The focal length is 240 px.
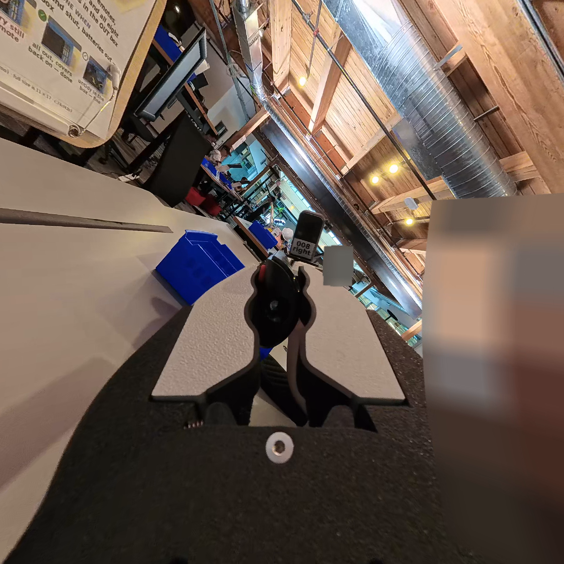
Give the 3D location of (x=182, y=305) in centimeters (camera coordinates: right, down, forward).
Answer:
(-19.5, 4.5, 46.2)

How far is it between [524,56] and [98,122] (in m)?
2.67

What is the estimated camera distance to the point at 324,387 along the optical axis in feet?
0.22

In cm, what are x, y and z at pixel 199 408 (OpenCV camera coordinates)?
(-2.2, 3.3, 6.2)

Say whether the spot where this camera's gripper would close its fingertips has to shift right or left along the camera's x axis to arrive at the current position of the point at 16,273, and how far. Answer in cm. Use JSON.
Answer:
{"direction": "left", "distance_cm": 27.1}

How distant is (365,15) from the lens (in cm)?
191.8

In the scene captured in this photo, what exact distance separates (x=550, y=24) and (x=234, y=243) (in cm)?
259.0

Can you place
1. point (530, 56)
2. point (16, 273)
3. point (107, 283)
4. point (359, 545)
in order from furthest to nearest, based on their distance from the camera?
point (530, 56), point (107, 283), point (16, 273), point (359, 545)

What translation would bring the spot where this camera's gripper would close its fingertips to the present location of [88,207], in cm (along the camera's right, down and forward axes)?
(-34.9, -12.6, 28.3)

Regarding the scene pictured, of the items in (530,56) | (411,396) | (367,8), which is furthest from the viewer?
(367,8)

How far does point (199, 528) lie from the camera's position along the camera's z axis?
39 mm

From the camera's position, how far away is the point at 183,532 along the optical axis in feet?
0.13

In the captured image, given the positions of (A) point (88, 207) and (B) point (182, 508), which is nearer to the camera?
(B) point (182, 508)

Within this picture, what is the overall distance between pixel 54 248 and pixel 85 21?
0.794ft

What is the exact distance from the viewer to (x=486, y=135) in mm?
2705

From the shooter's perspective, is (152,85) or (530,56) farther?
(530,56)

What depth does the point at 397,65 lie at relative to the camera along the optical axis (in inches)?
78.33

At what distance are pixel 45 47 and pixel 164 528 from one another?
33.6 centimetres

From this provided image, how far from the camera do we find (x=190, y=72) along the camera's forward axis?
86.3 centimetres

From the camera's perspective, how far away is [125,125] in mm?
2423

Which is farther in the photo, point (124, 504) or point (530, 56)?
point (530, 56)

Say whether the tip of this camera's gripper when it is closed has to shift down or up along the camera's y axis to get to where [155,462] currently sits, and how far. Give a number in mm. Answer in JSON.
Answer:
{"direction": "down", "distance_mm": 43}

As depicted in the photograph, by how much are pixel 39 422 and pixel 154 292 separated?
256 millimetres

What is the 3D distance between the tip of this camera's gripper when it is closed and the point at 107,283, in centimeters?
31.4

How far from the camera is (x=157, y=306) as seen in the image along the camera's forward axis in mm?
396

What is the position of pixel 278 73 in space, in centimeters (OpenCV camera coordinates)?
(-6.5, -437.4, 496.6)

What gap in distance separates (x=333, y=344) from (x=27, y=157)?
57.3 centimetres
